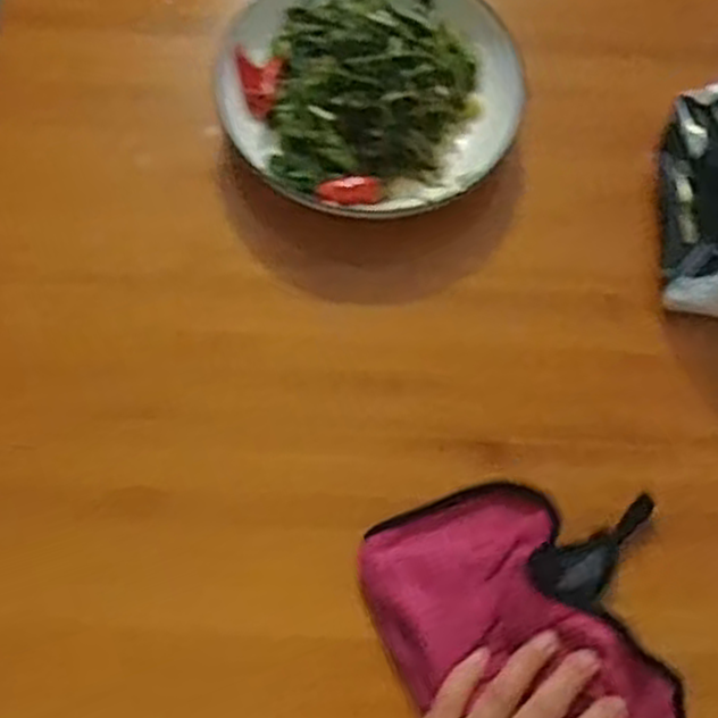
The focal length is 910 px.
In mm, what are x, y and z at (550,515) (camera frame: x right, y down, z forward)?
(114, 93, 539)

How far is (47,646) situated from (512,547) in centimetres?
27.2

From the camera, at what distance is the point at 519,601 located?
52.2 centimetres

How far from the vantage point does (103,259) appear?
1.953 ft

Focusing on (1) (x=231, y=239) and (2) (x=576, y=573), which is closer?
(2) (x=576, y=573)

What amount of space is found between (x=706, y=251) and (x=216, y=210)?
323 mm

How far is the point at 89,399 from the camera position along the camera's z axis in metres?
0.56

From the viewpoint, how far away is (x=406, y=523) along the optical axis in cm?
53.9

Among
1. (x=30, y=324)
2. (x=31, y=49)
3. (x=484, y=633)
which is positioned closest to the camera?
(x=484, y=633)

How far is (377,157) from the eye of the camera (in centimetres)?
61.7

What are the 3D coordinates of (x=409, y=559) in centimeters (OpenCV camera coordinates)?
(2.9, 11.7, 52.8)

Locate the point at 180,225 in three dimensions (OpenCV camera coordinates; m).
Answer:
(-0.119, -0.088, 0.608)

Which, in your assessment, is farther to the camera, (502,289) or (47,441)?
(502,289)

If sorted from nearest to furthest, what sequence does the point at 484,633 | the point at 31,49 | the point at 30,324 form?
the point at 484,633
the point at 30,324
the point at 31,49

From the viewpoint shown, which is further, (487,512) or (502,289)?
(502,289)

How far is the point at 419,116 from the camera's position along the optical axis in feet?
2.02

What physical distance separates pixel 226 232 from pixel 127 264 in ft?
0.23

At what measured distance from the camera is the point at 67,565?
0.52 m

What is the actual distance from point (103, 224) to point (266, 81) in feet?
0.49

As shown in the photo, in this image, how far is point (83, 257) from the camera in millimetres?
594

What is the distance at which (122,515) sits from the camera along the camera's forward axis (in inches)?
21.21

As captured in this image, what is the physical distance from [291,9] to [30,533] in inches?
15.75

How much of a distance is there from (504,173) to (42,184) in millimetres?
312
